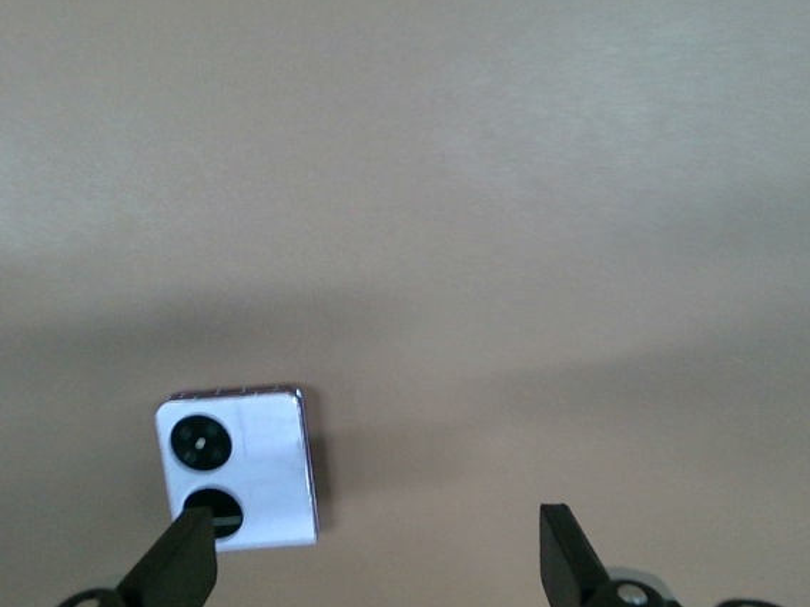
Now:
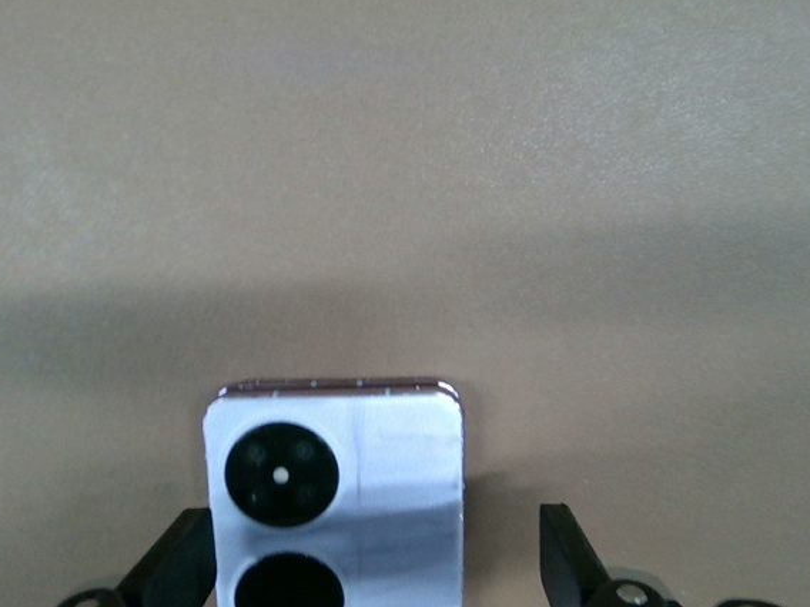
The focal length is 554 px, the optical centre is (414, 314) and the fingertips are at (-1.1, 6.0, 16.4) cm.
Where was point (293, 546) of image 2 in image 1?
[211, 482]
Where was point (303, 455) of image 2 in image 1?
[212, 432]
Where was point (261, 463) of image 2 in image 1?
[189, 437]
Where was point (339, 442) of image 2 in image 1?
[230, 424]
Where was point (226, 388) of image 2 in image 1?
[171, 396]
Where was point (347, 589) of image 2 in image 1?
[244, 504]
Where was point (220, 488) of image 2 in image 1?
[167, 453]
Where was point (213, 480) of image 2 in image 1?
[163, 449]
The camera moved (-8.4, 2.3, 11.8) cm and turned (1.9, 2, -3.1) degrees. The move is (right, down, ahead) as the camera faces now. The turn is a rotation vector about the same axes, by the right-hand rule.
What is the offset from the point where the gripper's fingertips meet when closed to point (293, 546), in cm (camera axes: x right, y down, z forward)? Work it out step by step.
Same point in image 1: (211, 482)
Lens distortion: small
Corrected for the turn = (211, 482) rotated by (-1.9, -2, 3.1) degrees = (177, 493)
Shift in x = 177 - 293 = -116 px
Pixels from centre = 177 - 414 = -237 px
Depth = (focal length × move right - pixels from centre × move ahead) / shift = (554 × (-8.4) - (-237) × 11.8) / (-116) = (-4653.6 - (-2796.6)) / (-116) = -1857 / (-116) = 16.0 cm
Right of the camera = (x - centre x) × depth / focal length = (293 - 414) × 16.0 / 554 = -3.5 cm
Down from the camera = (y - centre y) × depth / focal length = (546 - 314) × 16.0 / 554 = 6.7 cm
From the fingertips = (right, down, depth) - fingertips = (-3.5, 6.7, 16.0) - (-1.1, 6.0, 16.4) = (-2.4, 0.7, -0.4) cm
Between the fingers? maybe
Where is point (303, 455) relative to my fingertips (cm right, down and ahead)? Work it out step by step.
Same point in image 1: (212, 432)
Lens distortion: small
Corrected for the turn = (212, 432) rotated by (-1.9, -2, 3.1) degrees = (181, 441)
Shift in x = 181 - 303 = -122 px
Pixels from centre = 181 - 414 = -233 px
Depth = (focal length × move right - pixels from centre × move ahead) / shift = (554 × (-8.4) - (-233) × 11.8) / (-122) = (-4653.6 - (-2749.4)) / (-122) = -1904.2 / (-122) = 15.6 cm
Right of the camera = (x - centre x) × depth / focal length = (303 - 414) × 15.6 / 554 = -3.1 cm
Down from the camera = (y - centre y) × depth / focal length = (455 - 314) × 15.6 / 554 = 4.0 cm
From the fingertips = (right, down, depth) - fingertips = (-3.1, 4.0, 15.6) - (-1.1, 6.0, 16.4) = (-2.0, -2.0, -0.8) cm
Between the fingers? no
